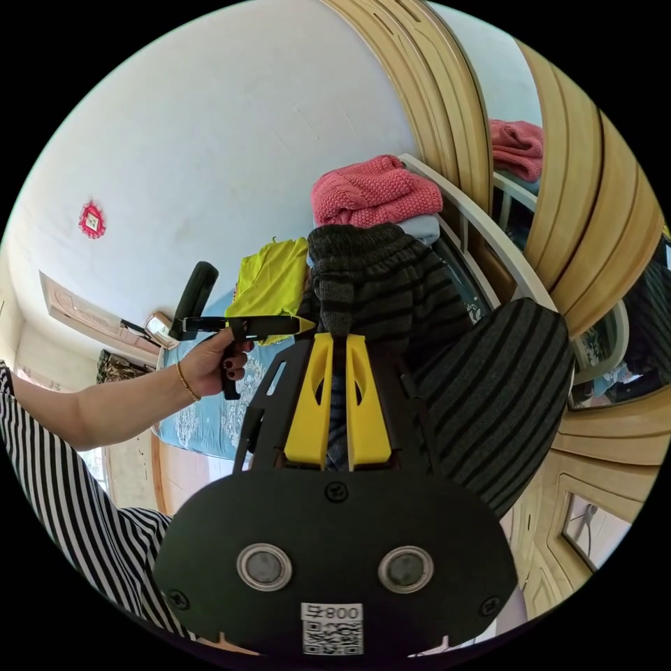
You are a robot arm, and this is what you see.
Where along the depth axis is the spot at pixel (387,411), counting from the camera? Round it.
Approximately 7 centimeters.

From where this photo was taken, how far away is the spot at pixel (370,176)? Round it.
Approximately 35 centimeters.

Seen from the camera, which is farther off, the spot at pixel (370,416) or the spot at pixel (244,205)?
The spot at pixel (244,205).

